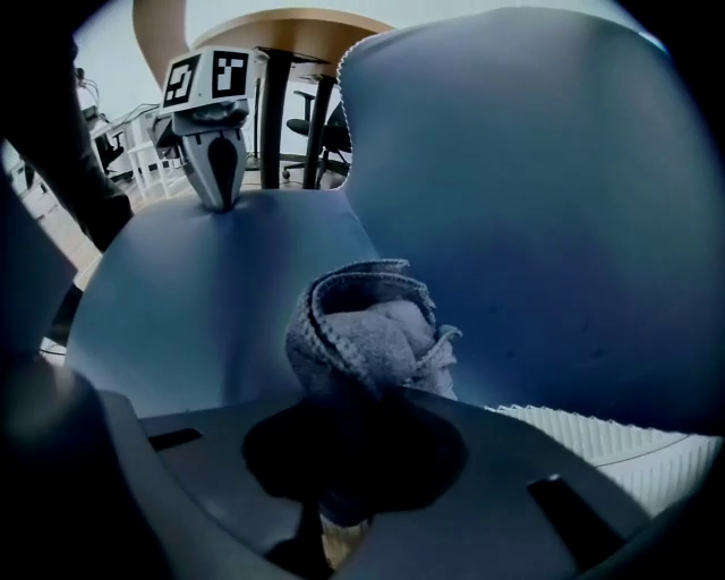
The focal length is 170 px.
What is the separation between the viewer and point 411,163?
0.13 m

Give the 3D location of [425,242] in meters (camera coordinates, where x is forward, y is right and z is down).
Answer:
(0.128, 0.050, -0.042)

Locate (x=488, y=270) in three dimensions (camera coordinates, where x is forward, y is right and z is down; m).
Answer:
(0.086, 0.074, -0.015)

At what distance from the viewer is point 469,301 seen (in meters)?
0.10

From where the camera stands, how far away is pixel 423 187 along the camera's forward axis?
0.393 feet

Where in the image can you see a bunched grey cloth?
[368,334]

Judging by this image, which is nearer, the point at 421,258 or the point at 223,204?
the point at 421,258

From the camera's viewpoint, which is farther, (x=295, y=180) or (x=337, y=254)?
(x=295, y=180)

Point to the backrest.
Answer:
(544, 205)

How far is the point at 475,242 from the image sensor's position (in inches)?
3.59

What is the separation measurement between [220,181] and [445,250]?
10.52 inches

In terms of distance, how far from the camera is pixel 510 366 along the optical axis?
79 millimetres

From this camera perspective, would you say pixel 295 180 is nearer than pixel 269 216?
No

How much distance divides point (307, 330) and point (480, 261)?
0.11 meters

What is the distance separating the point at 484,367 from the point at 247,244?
0.23 m

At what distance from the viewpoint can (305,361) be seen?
0.286ft

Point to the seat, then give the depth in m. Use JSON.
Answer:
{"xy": [216, 307], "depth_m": 0.109}

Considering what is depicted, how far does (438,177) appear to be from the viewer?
105 millimetres

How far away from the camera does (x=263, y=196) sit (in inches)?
8.34

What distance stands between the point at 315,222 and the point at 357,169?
0.11 metres
